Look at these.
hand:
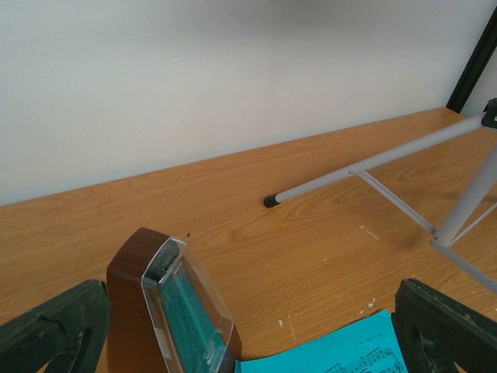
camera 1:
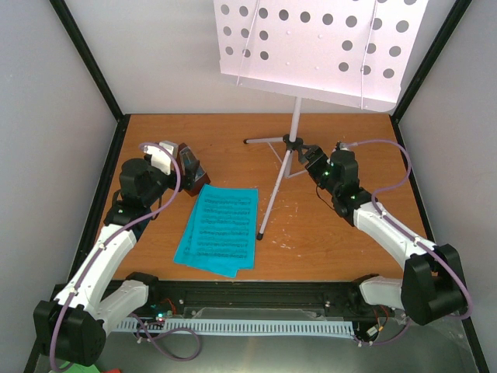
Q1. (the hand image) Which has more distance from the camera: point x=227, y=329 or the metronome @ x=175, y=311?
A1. point x=227, y=329

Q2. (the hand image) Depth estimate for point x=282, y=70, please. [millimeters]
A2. 551 millimetres

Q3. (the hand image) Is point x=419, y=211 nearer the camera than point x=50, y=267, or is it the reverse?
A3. point x=50, y=267

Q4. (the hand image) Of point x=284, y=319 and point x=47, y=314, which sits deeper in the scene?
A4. point x=284, y=319

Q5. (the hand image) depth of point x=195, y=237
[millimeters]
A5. 445 millimetres

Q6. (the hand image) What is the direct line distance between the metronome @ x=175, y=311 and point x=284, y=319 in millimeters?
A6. 205 millimetres

